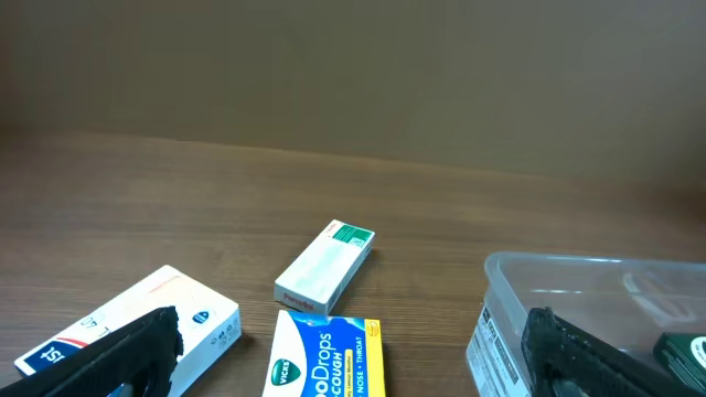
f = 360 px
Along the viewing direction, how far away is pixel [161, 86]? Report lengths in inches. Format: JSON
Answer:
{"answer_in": 21}
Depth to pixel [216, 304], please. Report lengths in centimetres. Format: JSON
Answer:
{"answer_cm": 26}
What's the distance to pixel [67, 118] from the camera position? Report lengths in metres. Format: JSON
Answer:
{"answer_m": 0.56}
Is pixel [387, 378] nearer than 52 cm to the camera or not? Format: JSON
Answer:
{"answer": true}
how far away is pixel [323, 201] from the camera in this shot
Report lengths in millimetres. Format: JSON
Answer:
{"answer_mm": 480}
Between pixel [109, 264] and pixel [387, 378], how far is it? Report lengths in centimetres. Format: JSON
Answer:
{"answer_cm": 27}
